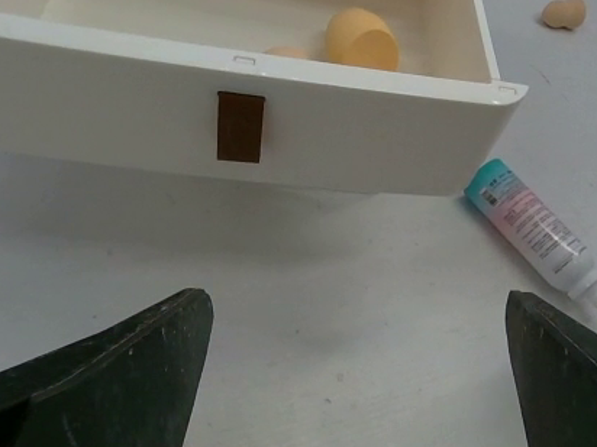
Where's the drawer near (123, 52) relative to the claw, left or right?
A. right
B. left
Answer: B.
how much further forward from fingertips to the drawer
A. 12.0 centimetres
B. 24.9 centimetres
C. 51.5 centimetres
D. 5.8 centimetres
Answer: A.
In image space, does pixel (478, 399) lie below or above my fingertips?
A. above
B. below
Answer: B.
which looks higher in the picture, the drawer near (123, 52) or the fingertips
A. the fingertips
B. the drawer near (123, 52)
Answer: B.
